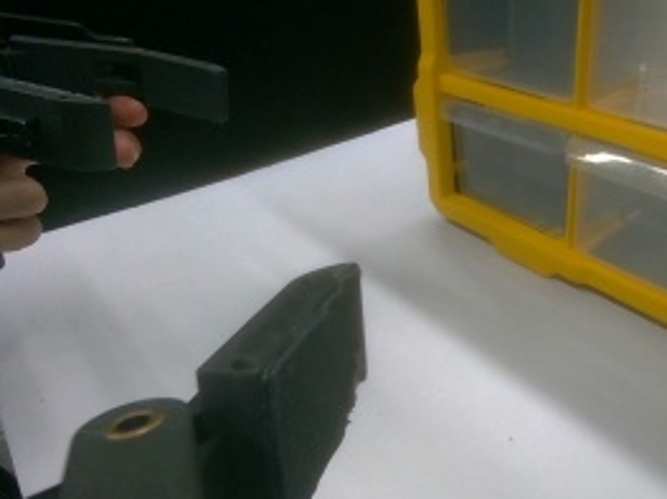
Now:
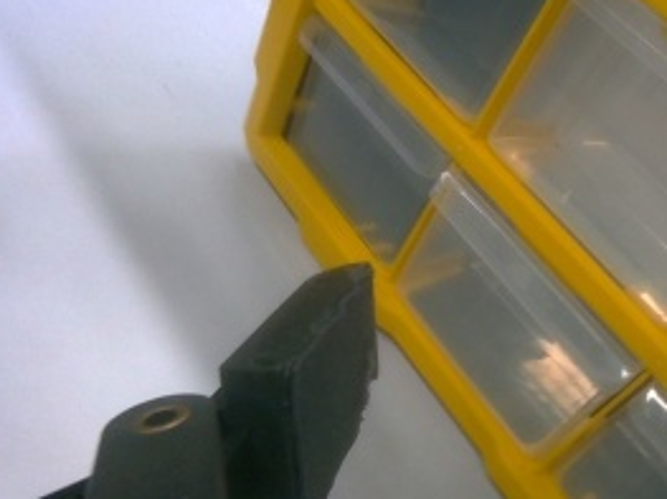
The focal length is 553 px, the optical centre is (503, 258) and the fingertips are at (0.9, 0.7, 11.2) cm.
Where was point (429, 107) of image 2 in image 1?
[542, 106]
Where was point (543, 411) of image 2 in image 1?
out of view
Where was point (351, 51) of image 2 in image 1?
[476, 104]
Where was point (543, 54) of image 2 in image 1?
[597, 27]
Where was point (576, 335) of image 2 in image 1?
out of view
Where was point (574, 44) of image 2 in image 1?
[613, 8]
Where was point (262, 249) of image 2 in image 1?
[476, 268]
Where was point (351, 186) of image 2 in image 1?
[515, 198]
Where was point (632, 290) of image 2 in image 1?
out of view
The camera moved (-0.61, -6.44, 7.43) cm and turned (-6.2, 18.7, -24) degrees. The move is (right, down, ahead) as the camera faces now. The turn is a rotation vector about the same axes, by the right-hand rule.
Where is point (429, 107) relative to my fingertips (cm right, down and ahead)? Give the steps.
Match in image 1: (542, 106)
Lens distortion: small
With the camera's turn undone = (542, 106) rotated by (6.2, -18.7, 24) degrees = (437, 31)
Shift in y = 31 − 107 = -76 px
Pixels from centre = 31 − 258 = -227 px
Depth = (focal length × move down − pixels from centre × move ahead) ÷ shift = (553 × (-6.44) − (-227) × 7.43) ÷ (-76) = (-3561.32 − (-1686.61)) ÷ (-76) = -1874.71 ÷ (-76) = 24.7 cm
Right of the camera = (x − centre x) × depth ÷ focal length = (429 − 503) × 24.7 ÷ 553 = -3.3 cm
Down from the camera = (y − centre y) × depth ÷ focal length = (107 − 258) × 24.7 ÷ 553 = -6.7 cm
From the fingertips = (right, down, depth) − fingertips = (-3.3, -6.7, 24.7) − (0.9, 0.7, 11.2) = (-4.2, -7.4, 13.5) cm
Would the fingertips close on that exact spot? no
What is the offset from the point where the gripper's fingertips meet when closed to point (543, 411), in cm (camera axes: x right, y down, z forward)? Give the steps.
Match in image 1: out of view, so can't triangulate
Estimated depth ≈ 24.9 cm
Right of the camera = (x − centre x) × depth ÷ focal length = (543 − 503) × 24.9 ÷ 553 = 1.8 cm
Down from the camera = (y − centre y) × depth ÷ focal length = (411 − 258) × 24.9 ÷ 553 = 6.9 cm
From the fingertips = (right, down, depth) − fingertips = (1.8, 6.9, 24.9) − (0.9, 0.7, 11.2) = (0.9, 6.2, 13.7) cm
Would the fingertips close on that exact spot? no
